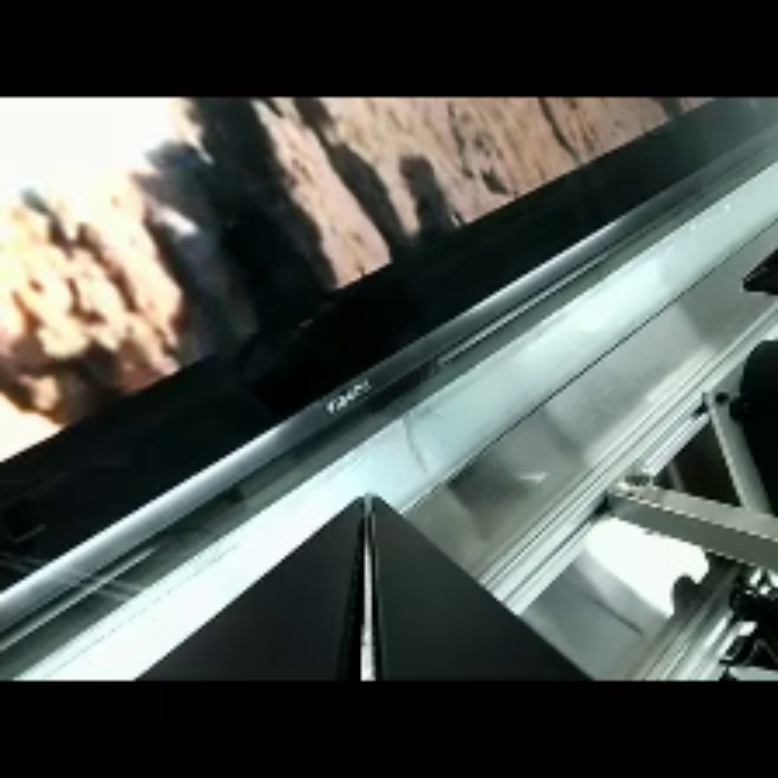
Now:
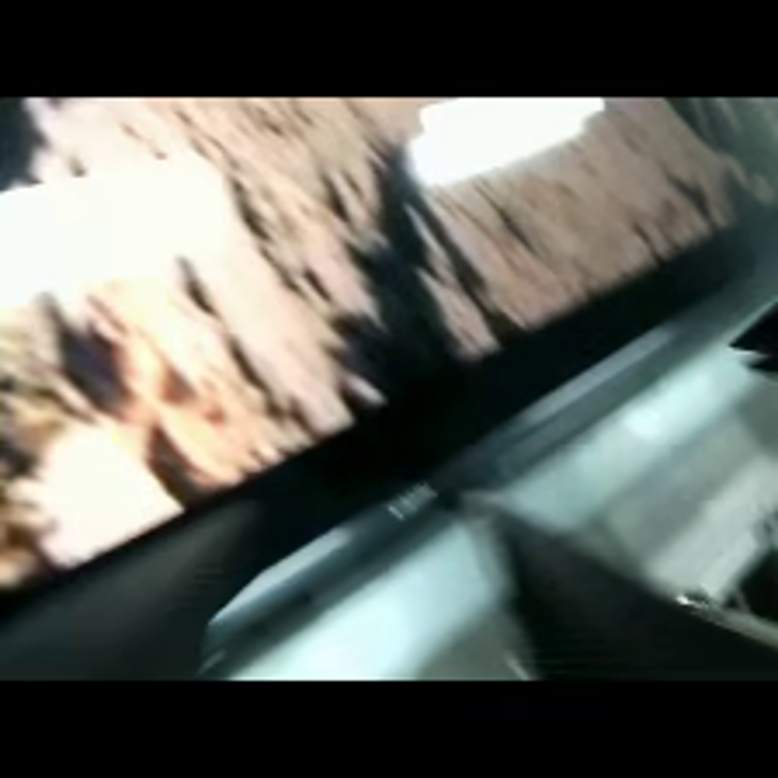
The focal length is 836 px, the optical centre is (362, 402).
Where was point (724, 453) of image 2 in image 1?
[664, 333]
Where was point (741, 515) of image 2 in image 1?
[680, 395]
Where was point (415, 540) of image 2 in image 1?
[349, 434]
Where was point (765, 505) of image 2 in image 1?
[704, 384]
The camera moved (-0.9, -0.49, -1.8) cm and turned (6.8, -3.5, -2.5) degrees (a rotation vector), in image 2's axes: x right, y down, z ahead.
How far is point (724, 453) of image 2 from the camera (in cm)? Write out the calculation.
Match in image 1: (664, 333)
Lens distortion: small
Corrected for the turn = (664, 333) rotated by (-6.8, 3.5, 2.5) degrees = (723, 447)
Disparity in y = 447 − 453 = -6 px, too small to triangulate
Depth ≈ 52.2 cm
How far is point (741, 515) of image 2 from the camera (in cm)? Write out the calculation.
Match in image 1: (680, 395)
Lens distortion: small
Corrected for the turn = (680, 395) rotated by (-6.8, 3.5, 2.5) degrees = (740, 511)
Disparity in y = 511 − 515 = -4 px, too small to triangulate
Depth ≈ 52.4 cm
